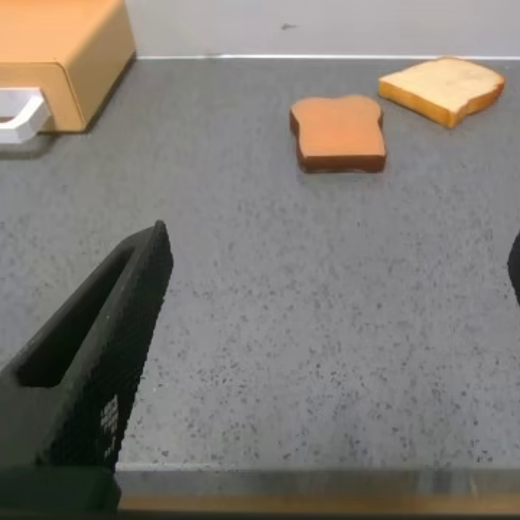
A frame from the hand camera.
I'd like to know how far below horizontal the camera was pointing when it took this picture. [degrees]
45 degrees
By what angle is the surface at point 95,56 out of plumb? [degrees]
2 degrees
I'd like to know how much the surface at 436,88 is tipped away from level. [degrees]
1 degree
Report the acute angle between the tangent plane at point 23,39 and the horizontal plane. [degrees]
1 degree
